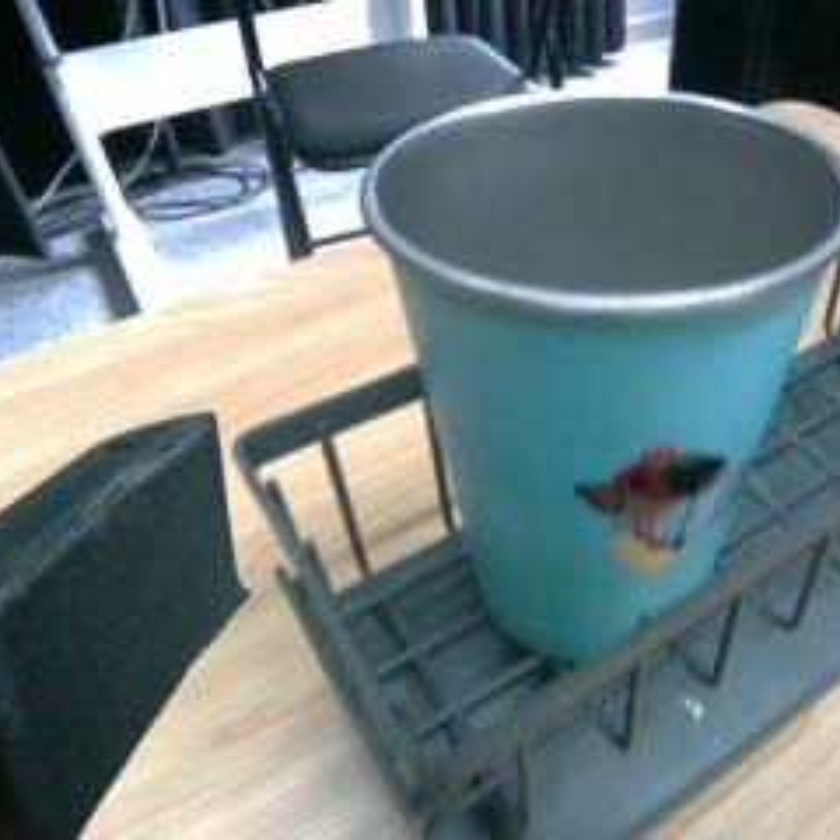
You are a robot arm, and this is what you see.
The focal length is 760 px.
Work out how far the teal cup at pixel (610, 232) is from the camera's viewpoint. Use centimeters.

17.7

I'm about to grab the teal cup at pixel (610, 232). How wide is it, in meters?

0.069

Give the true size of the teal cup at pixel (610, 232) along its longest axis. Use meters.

0.101

